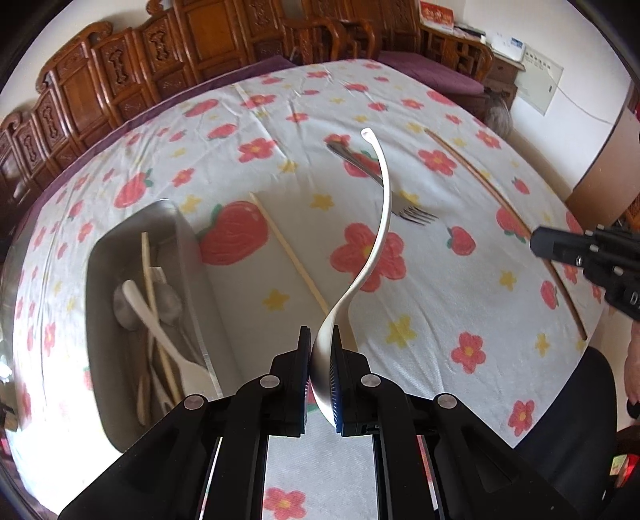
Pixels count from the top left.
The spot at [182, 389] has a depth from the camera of 161 mm.
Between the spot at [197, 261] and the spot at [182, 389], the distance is 110 mm.
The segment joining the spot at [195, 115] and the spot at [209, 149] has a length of 176 mm.
